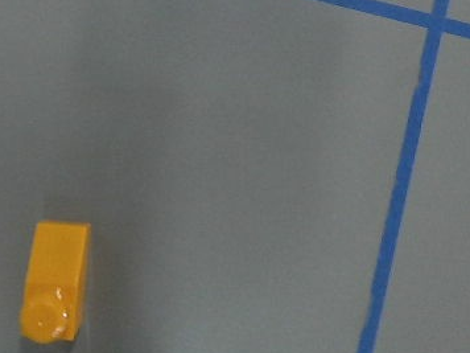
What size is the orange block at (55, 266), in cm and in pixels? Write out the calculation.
Actual size ≈ 7.1 cm
Opposite edges: (49, 341), (60, 222)
Size in the image = √((60 − 49)² + (341 − 222)²) = 120 px
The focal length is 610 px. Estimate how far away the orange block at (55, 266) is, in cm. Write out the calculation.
Depth = focal length × actual size ÷ size in the image = 610 × 7.1 ÷ 120 = 36.1 cm
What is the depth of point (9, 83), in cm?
40.8
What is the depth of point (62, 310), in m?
0.347
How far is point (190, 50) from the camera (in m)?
0.410
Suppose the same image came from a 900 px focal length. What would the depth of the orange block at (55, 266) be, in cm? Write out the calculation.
Depth = focal length × actual size ÷ size in the image = 900 × 7.1 ÷ 120 = 53.2 cm
